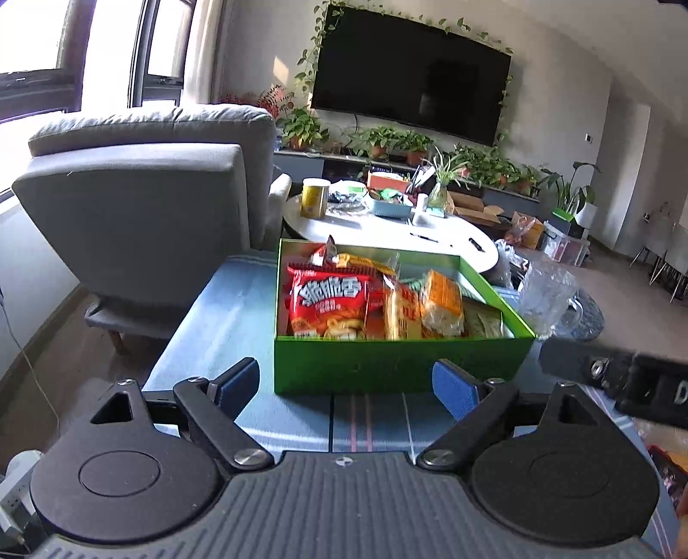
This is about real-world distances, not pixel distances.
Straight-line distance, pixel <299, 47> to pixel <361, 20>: 0.53 m.
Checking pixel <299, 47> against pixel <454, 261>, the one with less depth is pixel <454, 261>.
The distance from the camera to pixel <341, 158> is 2.25 m.
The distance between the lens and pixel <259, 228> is 0.72 m.
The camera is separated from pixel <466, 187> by 2.45 m.
